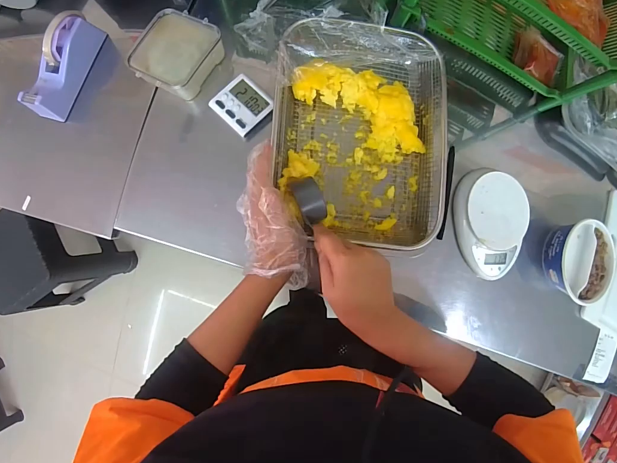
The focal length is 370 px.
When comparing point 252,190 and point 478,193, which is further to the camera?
point 478,193

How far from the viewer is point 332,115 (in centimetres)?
48.1

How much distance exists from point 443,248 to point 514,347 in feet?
0.71

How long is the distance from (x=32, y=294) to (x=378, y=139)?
3.265 ft

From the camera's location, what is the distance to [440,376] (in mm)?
328

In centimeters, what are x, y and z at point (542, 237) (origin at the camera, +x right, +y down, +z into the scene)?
(37.8, -0.7, 51.2)

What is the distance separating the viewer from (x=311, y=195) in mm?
425

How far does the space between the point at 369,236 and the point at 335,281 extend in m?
0.13

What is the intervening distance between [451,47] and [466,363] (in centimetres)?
47.3

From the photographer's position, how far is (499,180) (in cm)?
46.7

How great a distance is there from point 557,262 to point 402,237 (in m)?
0.25

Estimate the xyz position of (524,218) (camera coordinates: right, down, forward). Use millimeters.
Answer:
(313, -31, 472)

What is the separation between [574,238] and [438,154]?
0.880 ft

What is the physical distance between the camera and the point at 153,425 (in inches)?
10.86

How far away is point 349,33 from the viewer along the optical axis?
1.402 ft

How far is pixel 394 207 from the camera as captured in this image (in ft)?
1.61

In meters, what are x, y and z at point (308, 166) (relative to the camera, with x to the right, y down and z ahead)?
(0.001, -0.082, 0.459)

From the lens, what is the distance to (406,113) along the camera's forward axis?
1.505 ft

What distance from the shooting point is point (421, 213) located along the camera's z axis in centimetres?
46.4
